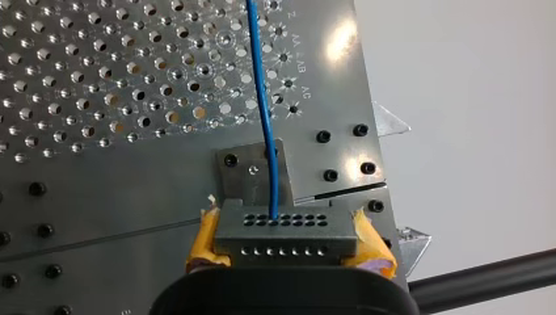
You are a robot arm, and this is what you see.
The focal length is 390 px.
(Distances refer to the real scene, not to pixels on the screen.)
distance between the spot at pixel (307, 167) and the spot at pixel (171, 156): 4in
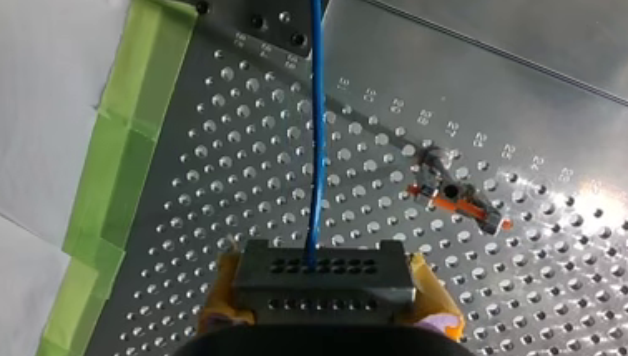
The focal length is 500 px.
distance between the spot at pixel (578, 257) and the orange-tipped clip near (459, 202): 8in
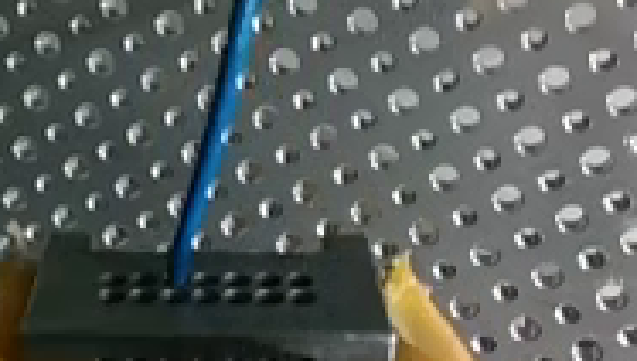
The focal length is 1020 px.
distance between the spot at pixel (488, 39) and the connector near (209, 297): 8in
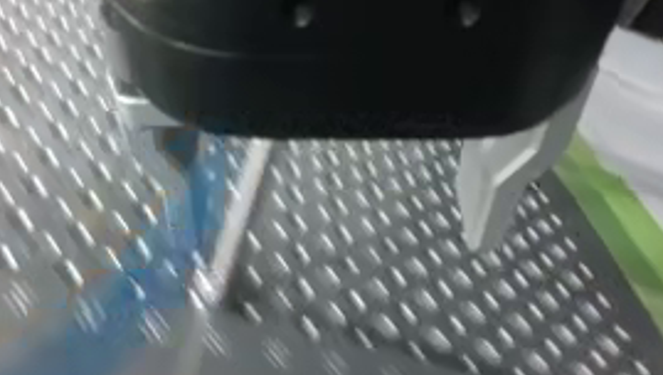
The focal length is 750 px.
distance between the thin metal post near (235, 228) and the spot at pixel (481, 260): 5in
